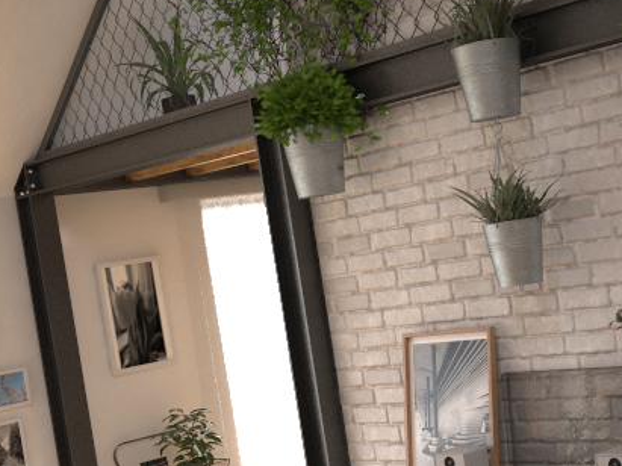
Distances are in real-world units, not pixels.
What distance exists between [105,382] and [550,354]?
3045 mm

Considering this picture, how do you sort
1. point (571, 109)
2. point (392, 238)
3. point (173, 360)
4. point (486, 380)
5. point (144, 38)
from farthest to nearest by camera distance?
point (173, 360)
point (144, 38)
point (392, 238)
point (486, 380)
point (571, 109)

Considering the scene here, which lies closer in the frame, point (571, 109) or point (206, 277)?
point (571, 109)

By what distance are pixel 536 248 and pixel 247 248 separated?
3.49 m

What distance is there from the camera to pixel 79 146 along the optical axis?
20.2ft

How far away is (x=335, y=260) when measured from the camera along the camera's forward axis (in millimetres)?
5049

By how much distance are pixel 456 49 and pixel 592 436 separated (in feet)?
4.24

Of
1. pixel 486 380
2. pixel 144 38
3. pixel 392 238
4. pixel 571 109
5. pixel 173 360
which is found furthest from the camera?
pixel 173 360

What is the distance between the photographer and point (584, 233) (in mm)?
4202

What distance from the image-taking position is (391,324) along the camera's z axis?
4.87 metres

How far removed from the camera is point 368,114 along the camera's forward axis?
485 cm

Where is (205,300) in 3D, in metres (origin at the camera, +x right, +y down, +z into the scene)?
(-0.57, 0.36, 7.22)

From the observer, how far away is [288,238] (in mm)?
5171

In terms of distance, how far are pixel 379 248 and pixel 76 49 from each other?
1976mm

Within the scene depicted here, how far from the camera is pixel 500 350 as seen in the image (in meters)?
4.50

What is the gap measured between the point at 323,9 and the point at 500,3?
0.85 m

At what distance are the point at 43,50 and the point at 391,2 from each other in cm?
192

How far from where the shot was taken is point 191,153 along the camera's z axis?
18.1ft

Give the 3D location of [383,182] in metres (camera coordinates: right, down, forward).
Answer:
(0.26, -0.18, 4.83)

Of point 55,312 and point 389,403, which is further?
point 55,312

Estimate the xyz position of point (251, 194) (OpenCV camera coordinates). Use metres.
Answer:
(-0.33, -0.21, 7.52)

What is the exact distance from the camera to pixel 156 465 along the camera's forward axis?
6721 mm

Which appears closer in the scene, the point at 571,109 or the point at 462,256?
the point at 571,109
